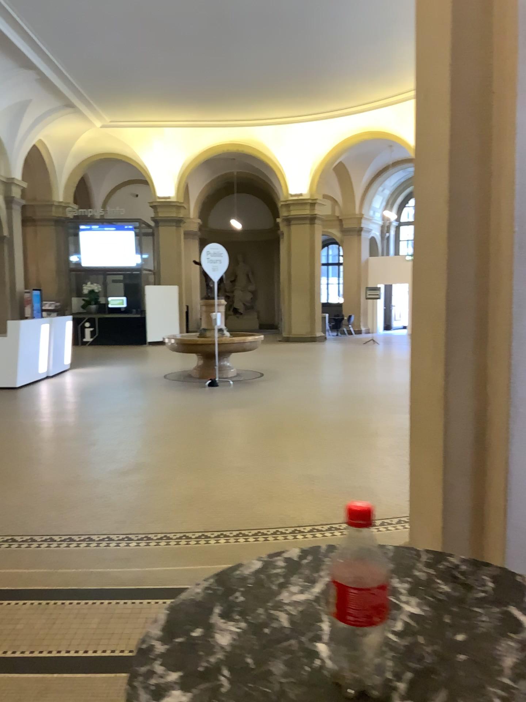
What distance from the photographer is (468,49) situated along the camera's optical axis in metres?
2.30

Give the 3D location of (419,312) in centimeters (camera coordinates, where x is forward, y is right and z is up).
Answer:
(263, 71, 14)

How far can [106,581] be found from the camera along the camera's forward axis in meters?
3.17

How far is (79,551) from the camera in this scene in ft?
11.7

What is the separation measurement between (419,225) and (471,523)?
1304 mm

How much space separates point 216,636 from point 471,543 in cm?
201

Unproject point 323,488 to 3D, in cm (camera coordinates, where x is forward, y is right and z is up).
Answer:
(456, 48, -113)

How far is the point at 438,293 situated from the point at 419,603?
180 cm

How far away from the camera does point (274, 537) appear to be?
3.80 metres

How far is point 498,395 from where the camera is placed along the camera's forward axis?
2.28 metres

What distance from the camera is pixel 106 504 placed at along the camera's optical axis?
4.29m

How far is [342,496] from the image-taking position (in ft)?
14.5

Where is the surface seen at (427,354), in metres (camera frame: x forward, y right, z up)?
(2.58, 0.73, -0.05)

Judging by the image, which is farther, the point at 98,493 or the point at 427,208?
the point at 98,493

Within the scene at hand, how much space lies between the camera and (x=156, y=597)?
2.99m

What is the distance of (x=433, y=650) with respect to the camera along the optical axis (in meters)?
0.73

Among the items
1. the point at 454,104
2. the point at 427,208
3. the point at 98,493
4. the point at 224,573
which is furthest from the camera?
the point at 98,493

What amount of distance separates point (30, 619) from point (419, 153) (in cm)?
283

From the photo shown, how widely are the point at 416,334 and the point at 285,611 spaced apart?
1998 mm

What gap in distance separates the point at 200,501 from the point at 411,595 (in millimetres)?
3637

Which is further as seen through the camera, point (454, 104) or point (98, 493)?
point (98, 493)

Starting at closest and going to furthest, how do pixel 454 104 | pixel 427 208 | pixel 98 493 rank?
pixel 454 104
pixel 427 208
pixel 98 493
